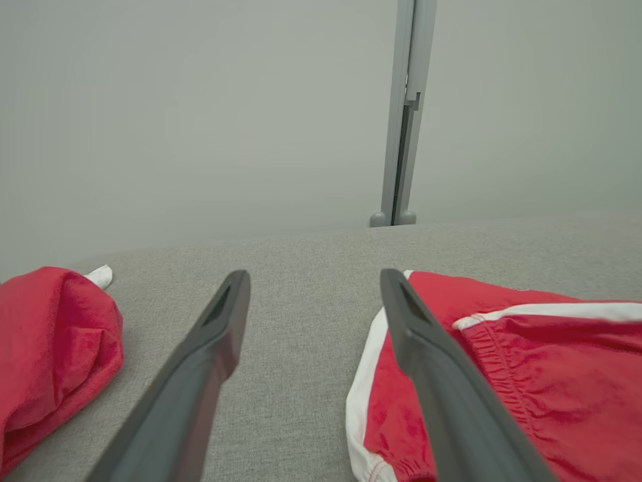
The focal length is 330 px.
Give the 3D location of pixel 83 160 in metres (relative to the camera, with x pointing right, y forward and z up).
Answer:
(-0.484, 0.668, 0.165)

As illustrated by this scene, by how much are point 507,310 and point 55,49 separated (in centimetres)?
79.1

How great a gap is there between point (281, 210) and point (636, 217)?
648mm

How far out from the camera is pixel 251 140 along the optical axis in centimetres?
69.1

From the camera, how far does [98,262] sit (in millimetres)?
429

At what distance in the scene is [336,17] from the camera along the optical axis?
1.968ft

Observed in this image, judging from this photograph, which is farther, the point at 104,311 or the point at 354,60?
the point at 354,60

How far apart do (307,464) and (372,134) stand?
647mm

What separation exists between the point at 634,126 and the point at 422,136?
526 millimetres

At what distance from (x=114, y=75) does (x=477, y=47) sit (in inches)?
27.26

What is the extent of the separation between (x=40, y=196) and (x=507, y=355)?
887 mm

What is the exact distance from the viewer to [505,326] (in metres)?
0.220

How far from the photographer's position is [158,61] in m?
0.602

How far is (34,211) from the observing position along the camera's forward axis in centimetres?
70.6

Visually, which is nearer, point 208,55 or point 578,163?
point 208,55

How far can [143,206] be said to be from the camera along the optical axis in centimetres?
73.2

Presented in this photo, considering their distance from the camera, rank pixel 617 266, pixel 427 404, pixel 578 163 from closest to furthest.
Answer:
pixel 427 404
pixel 617 266
pixel 578 163

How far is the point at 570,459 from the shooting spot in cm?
16.3

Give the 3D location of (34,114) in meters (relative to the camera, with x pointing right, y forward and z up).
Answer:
(-0.544, 0.615, 0.242)

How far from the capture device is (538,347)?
212 millimetres

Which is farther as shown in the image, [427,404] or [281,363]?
[281,363]

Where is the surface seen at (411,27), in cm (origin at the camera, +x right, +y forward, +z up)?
(17.2, 62.8, 40.4)

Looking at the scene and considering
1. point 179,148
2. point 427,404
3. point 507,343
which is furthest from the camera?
point 179,148
